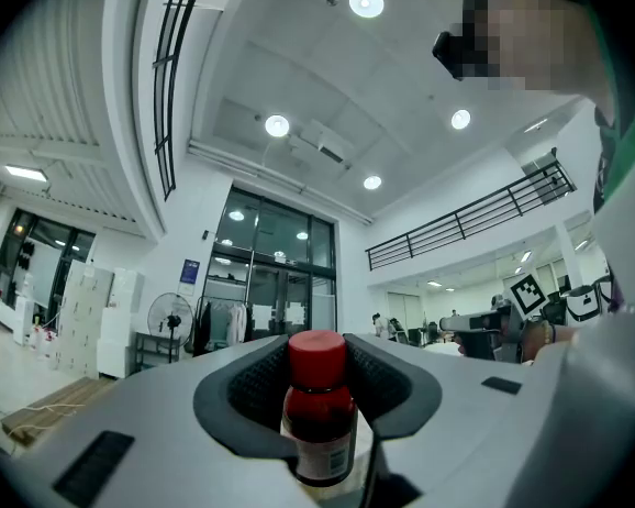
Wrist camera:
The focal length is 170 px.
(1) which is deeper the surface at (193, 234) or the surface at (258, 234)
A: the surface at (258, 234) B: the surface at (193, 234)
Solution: A
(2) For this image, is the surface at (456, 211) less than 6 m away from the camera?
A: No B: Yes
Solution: B
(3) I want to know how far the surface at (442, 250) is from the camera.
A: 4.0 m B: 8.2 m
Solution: A
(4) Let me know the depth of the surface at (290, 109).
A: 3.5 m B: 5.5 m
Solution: A
